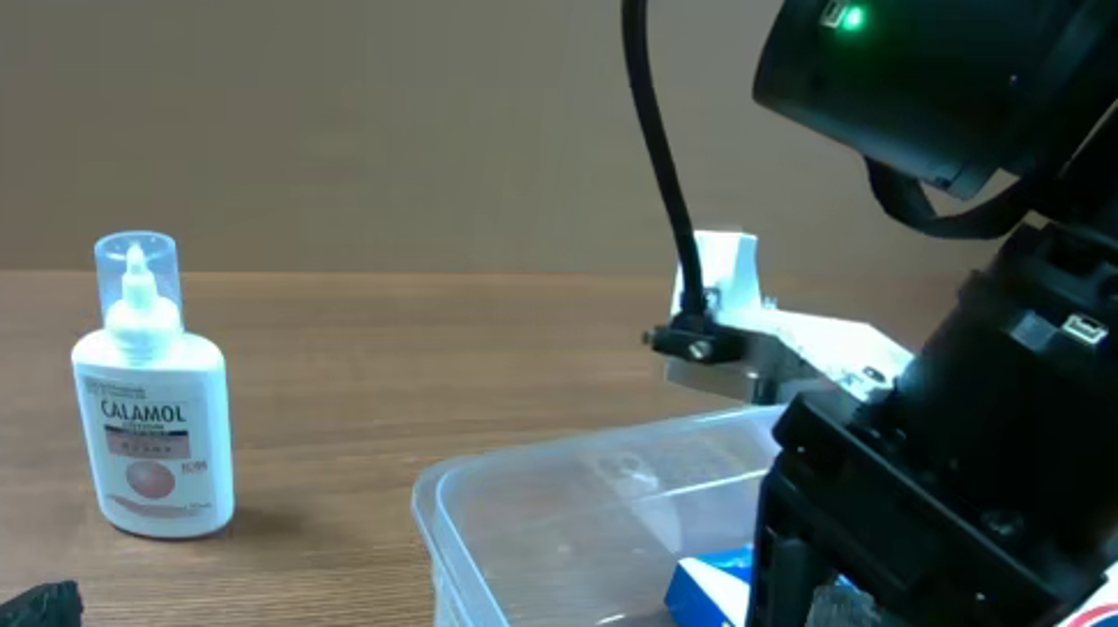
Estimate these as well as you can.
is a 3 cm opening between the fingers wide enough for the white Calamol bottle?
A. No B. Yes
A

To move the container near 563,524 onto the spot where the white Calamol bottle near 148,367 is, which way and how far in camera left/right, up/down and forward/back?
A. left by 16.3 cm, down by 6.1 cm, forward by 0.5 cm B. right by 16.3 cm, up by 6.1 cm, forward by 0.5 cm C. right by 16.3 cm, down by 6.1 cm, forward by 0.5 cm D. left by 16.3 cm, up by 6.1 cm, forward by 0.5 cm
D

